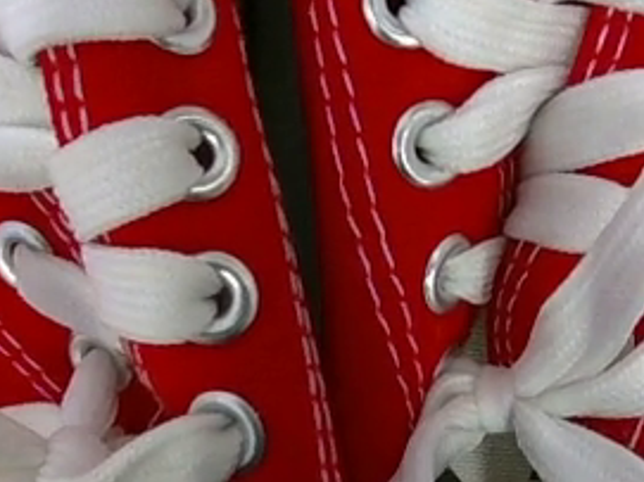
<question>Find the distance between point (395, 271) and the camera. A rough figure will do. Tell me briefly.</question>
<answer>Measured from the camera, point (395, 271) is 0.11 meters away.</answer>
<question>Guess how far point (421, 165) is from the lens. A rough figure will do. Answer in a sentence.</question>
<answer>The distance between the camera and point (421, 165) comes out to 0.11 meters.</answer>
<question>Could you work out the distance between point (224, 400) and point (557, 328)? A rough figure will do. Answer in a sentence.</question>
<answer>The actual distance between point (224, 400) and point (557, 328) is close to 0.04 meters.</answer>
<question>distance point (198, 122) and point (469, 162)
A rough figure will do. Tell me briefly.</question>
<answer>Point (198, 122) and point (469, 162) are 0.03 meters apart.</answer>
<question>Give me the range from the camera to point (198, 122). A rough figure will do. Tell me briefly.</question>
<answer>Point (198, 122) appears at a camera distance of 0.10 meters.</answer>
